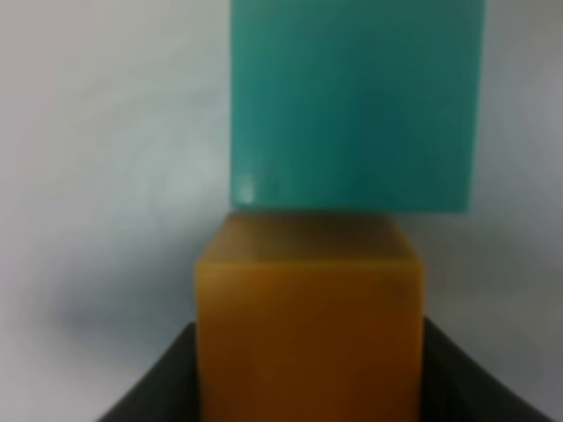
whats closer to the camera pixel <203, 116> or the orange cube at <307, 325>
the orange cube at <307, 325>

